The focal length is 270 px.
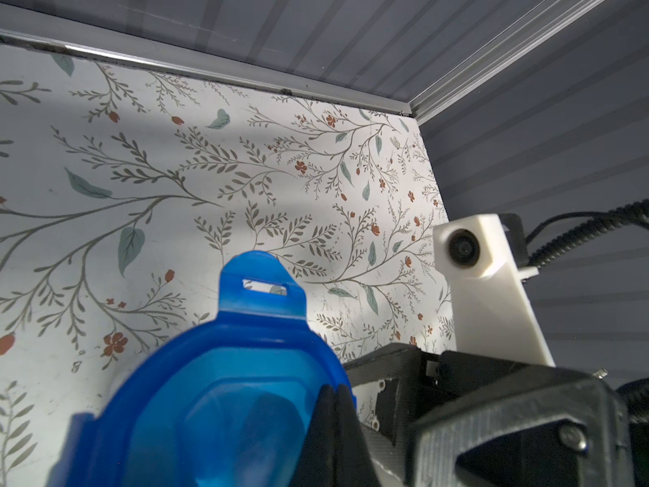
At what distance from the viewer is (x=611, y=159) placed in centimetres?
38.1

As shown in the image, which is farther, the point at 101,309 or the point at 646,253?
the point at 646,253

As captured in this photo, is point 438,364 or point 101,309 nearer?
point 438,364

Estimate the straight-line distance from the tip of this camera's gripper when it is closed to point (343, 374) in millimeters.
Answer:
9

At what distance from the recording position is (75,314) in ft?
0.557

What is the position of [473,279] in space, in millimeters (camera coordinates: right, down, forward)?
(77, 18, 139)

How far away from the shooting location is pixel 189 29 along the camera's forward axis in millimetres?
259

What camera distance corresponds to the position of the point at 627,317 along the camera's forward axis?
0.397 meters

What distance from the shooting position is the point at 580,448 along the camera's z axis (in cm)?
8.0

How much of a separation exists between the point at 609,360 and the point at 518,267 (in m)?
0.477

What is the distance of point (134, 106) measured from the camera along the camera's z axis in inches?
8.50

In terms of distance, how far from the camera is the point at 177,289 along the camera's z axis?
20.6cm

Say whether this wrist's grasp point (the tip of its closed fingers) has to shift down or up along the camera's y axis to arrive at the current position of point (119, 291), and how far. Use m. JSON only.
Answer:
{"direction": "up", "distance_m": 0.020}

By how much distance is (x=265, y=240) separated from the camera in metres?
0.261

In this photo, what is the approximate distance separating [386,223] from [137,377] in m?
0.349

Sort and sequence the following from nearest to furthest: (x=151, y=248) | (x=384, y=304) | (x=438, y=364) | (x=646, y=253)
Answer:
(x=438, y=364)
(x=151, y=248)
(x=384, y=304)
(x=646, y=253)

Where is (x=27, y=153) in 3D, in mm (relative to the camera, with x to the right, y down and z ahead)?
(-184, -53, 172)

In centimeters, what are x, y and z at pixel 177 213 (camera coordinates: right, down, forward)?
(-11.7, -2.2, 21.8)

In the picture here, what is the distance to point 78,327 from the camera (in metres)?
0.169

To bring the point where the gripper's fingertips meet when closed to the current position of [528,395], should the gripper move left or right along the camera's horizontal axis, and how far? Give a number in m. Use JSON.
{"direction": "right", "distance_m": 0.063}

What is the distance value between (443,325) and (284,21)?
423mm

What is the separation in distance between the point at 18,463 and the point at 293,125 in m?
0.314

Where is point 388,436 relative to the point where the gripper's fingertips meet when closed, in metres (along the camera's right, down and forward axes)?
(0.033, 0.047, 0.051)

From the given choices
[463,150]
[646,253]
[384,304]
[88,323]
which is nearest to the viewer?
[88,323]

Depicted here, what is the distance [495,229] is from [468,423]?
8.9 cm

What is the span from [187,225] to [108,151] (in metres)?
0.070

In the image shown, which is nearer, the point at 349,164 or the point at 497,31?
the point at 349,164
